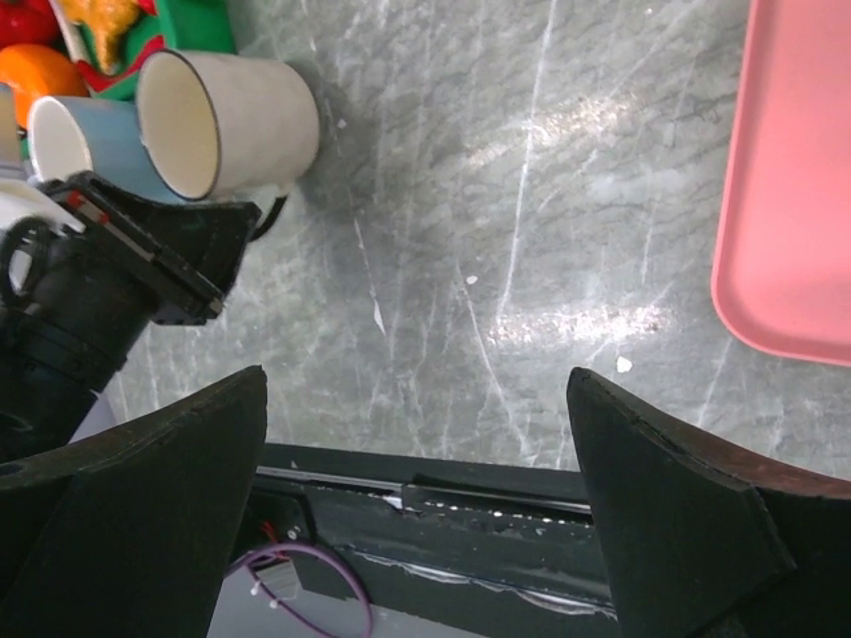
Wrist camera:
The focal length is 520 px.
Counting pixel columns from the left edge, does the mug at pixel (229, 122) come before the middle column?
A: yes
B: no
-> A
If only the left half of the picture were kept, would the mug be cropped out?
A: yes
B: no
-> B
